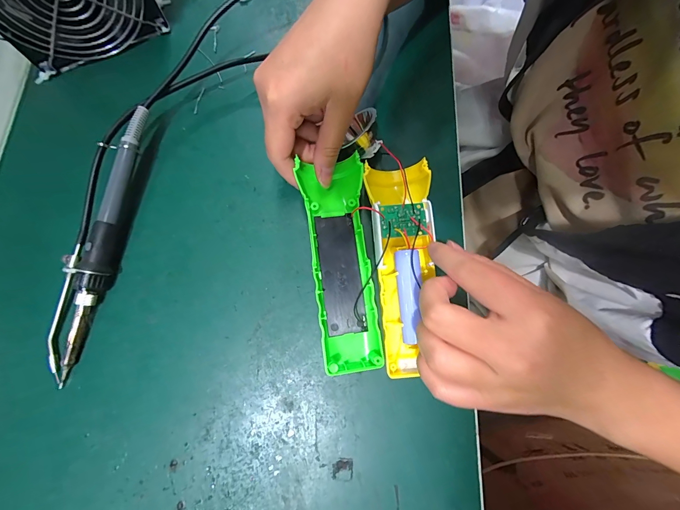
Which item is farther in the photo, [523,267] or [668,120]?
[523,267]

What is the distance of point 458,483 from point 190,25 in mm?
463

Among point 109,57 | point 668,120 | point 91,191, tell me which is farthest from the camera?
point 109,57

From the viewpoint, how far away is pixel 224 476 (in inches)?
8.27

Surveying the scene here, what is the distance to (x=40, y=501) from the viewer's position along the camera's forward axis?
0.661ft

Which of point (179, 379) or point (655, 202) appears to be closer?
point (655, 202)

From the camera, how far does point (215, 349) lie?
0.231 meters

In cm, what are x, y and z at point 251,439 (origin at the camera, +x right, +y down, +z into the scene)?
(-6.3, 13.2, 21.6)

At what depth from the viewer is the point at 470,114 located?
14.19 inches

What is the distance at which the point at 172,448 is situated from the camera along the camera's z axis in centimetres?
21.3

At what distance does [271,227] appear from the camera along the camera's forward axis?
0.837 feet

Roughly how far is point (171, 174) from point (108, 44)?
14.1 centimetres

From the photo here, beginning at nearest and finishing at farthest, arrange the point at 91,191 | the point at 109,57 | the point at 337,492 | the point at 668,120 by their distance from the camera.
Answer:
the point at 668,120
the point at 337,492
the point at 91,191
the point at 109,57

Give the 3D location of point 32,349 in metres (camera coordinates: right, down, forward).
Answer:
(-0.232, 0.071, 0.228)

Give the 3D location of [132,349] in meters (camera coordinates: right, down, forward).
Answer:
(-0.157, 0.071, 0.228)

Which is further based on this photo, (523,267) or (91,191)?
(523,267)

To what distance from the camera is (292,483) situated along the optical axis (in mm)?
211

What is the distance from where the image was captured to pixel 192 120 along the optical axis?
0.274m

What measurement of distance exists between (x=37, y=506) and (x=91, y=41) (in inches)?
14.39

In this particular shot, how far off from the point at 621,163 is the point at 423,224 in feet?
0.434

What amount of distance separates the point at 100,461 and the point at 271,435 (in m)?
0.118

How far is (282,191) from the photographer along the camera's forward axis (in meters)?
0.262

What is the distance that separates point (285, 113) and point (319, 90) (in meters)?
0.026
